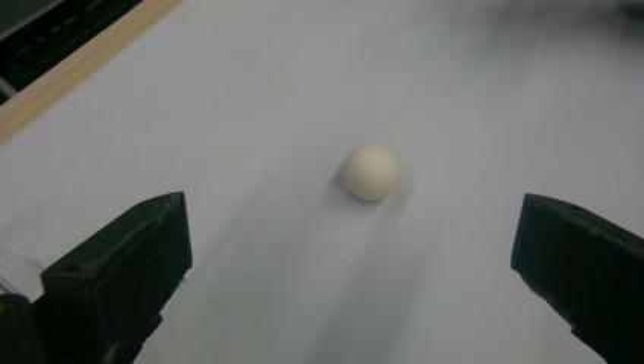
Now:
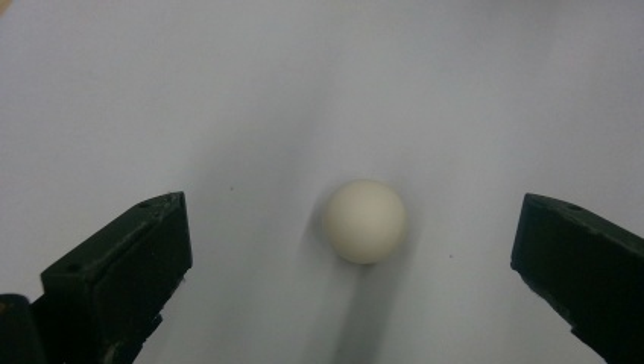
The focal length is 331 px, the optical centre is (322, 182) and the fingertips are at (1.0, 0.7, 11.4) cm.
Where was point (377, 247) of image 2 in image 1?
[378, 190]
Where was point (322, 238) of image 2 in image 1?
[339, 183]
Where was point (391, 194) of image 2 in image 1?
[391, 154]
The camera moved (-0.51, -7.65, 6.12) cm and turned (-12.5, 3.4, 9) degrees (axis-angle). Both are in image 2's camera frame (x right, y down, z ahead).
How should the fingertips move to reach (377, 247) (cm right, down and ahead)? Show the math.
Same point in image 1: (378, 190)
Lens distortion: small
With the camera's turn undone = (378, 190) rotated by (12.5, -3.4, -9) degrees = (354, 110)
Shift in y = 110 - 247 = -137 px
Pixels from centre = 110 - 182 = -72 px
Depth = (focal length * move down - pixels from centre * move ahead) / shift = (331 * (-7.65) - (-72) * 6.12) / (-137) = (-2532.15 - (-440.64)) / (-137) = -2091.51 / (-137) = 15.3 cm
Right of the camera = (x - centre x) * depth / focal length = (377 - 322) * 15.3 / 331 = 2.5 cm
Down from the camera = (y - centre y) * depth / focal length = (247 - 182) * 15.3 / 331 = 3.0 cm
Offset = (right, down, depth) - fingertips = (2.5, 3.0, 15.3) - (1.0, 0.7, 11.4) = (1.5, 2.3, 3.9) cm
Between the fingers? no
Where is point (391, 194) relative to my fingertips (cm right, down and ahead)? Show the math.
Same point in image 1: (391, 154)
Lens distortion: small
With the camera's turn undone = (391, 154) rotated by (12.5, -3.4, -9) degrees = (362, 70)
Shift in y = 70 - 194 = -124 px
Pixels from centre = 70 - 182 = -112 px
Depth = (focal length * move down - pixels from centre * move ahead) / shift = (331 * (-7.65) - (-112) * 6.12) / (-124) = (-2532.15 - (-685.44)) / (-124) = -1846.71 / (-124) = 14.9 cm
Right of the camera = (x - centre x) * depth / focal length = (391 - 322) * 14.9 / 331 = 3.1 cm
Down from the camera = (y - centre y) * depth / focal length = (194 - 182) * 14.9 / 331 = 0.5 cm
Offset = (right, down, depth) - fingertips = (3.1, 0.5, 14.9) - (1.0, 0.7, 11.4) = (2.1, -0.2, 3.5) cm
Between the fingers? no
